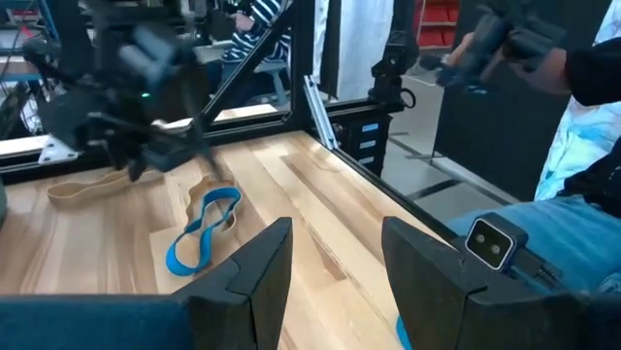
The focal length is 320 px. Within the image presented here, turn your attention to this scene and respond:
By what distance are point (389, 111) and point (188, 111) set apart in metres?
0.544

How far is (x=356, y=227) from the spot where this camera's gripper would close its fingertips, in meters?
0.295

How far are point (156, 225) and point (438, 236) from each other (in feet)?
1.146

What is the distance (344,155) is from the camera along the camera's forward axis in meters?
0.565

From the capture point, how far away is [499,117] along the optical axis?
6.151 feet

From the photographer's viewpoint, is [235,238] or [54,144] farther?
[54,144]

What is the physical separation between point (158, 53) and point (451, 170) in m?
2.269

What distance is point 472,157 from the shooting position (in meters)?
2.128

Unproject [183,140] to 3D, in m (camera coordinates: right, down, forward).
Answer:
(-0.151, -0.044, 0.367)

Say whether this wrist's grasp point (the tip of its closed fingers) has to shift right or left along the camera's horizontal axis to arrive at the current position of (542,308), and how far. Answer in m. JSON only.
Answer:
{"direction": "right", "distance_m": 0.022}

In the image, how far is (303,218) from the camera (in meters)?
0.410

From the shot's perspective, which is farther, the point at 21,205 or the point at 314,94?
the point at 314,94

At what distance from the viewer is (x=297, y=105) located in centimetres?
62.5

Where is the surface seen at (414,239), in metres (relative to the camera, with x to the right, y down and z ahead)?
(0.028, 0.017, 0.086)

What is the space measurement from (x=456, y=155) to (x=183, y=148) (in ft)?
7.286

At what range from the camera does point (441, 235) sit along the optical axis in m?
0.389

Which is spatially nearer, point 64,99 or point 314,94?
point 64,99

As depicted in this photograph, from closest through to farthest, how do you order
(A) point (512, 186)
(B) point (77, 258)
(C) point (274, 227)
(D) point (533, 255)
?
(C) point (274, 227) < (D) point (533, 255) < (B) point (77, 258) < (A) point (512, 186)

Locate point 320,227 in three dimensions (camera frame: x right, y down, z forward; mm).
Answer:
(10, 62, 394)

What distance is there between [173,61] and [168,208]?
0.219m

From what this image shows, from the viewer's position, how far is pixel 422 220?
0.414m

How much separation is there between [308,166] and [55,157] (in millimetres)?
389

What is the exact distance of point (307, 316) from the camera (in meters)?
0.289

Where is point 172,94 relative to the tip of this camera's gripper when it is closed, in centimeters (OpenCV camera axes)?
(-13.6, -9.3, 17.1)

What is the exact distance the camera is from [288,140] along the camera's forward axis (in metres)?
0.613

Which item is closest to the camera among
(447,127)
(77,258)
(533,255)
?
(533,255)

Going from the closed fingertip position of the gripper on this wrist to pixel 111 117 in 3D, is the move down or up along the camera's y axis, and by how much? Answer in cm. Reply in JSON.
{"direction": "up", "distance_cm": 8.1}
